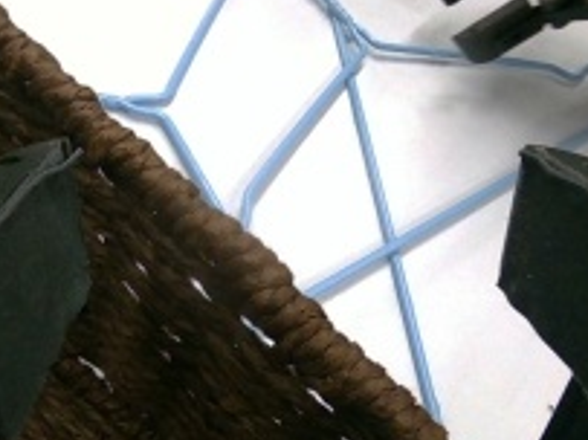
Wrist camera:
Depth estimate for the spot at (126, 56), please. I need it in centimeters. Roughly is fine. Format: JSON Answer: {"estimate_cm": 29}
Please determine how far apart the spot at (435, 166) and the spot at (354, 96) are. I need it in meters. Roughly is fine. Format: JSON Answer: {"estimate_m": 0.05}
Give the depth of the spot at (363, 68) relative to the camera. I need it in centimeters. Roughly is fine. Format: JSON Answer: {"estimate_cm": 34}
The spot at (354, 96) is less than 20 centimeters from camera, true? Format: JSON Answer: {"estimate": false}
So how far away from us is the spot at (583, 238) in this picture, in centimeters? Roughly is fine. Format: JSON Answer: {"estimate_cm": 9}
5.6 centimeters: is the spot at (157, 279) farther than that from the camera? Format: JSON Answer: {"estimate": true}
